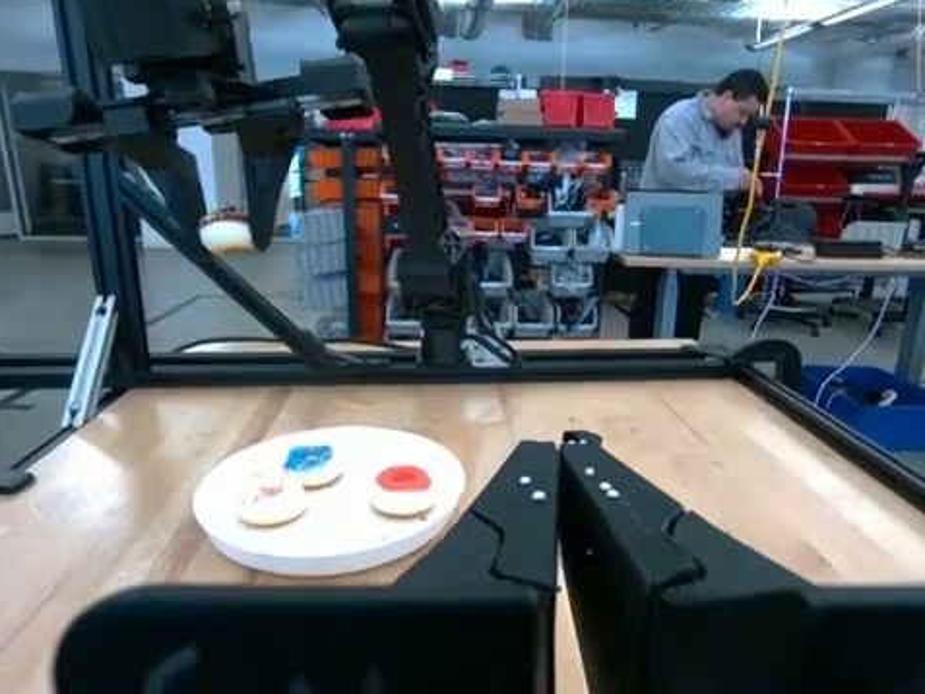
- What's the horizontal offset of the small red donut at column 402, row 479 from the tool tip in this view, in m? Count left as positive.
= +0.080
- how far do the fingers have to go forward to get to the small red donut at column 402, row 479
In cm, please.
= 30.7
